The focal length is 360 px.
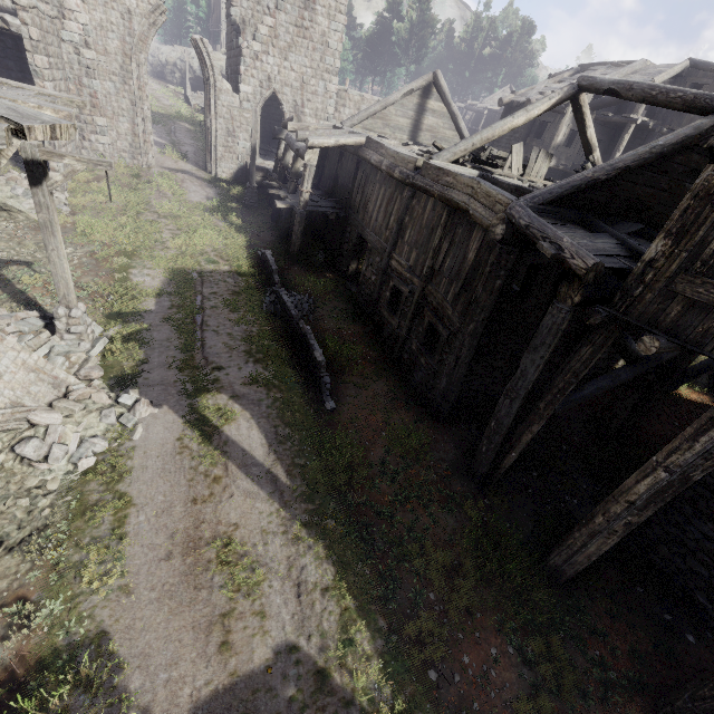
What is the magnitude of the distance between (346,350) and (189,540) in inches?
262

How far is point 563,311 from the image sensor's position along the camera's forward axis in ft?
22.5

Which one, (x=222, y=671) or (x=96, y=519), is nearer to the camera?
(x=222, y=671)

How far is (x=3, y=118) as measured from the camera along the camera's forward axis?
9.29 feet

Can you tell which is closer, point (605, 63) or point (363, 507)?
point (363, 507)

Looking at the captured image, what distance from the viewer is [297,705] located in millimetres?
4988

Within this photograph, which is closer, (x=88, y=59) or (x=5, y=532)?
(x=5, y=532)

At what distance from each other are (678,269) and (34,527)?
11442 millimetres

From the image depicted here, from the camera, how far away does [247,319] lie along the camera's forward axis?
1199 cm

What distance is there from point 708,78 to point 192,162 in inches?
1184

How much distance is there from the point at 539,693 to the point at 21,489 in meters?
9.63

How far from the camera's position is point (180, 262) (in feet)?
45.9

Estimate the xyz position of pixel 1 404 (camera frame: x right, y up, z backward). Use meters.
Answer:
(-6.80, -0.91, -6.84)

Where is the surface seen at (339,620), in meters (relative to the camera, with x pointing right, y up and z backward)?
(-0.29, -4.36, -5.89)

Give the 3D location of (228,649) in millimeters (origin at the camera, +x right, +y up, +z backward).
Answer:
(-1915, -4352, -5305)

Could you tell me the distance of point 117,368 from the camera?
9.15 m

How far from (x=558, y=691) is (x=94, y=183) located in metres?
24.6

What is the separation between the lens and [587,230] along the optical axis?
830 centimetres

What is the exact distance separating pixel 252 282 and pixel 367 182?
6148 mm

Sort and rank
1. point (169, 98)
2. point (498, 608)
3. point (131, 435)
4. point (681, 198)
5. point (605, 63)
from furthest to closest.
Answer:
point (169, 98), point (605, 63), point (681, 198), point (131, 435), point (498, 608)

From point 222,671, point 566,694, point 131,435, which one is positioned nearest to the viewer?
point 222,671

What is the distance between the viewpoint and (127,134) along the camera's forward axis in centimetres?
2039

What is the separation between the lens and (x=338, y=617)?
5.93m
